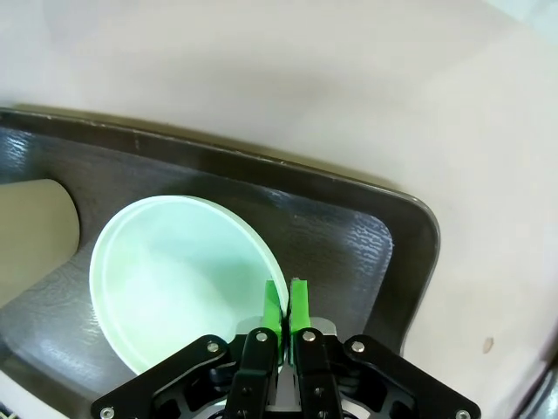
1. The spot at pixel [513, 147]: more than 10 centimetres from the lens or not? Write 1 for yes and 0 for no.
1
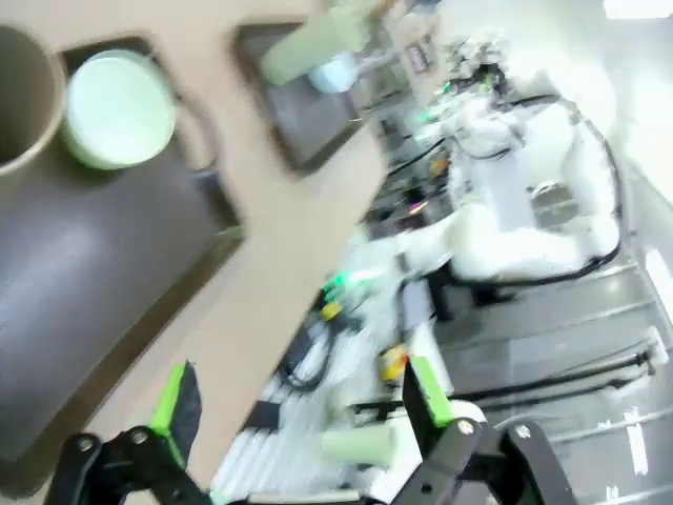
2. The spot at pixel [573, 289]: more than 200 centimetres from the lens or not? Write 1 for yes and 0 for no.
1
